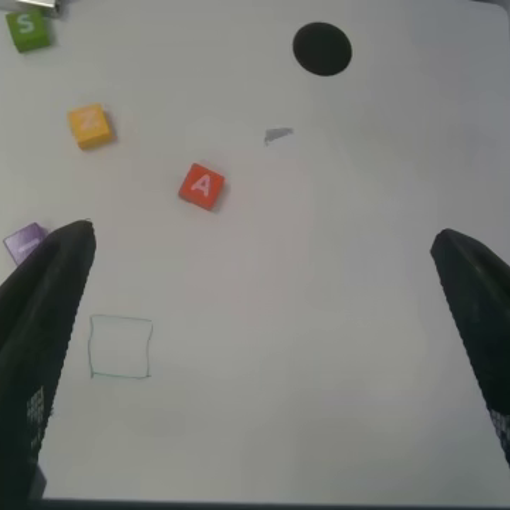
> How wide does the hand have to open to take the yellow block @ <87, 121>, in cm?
I'd say 3.1 cm.
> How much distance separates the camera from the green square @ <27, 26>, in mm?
It's about 401 mm away.
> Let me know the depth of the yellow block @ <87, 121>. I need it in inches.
Roughly 15.4 in from the viewpoint.
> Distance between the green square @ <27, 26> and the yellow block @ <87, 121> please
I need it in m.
It comes to 0.104 m.
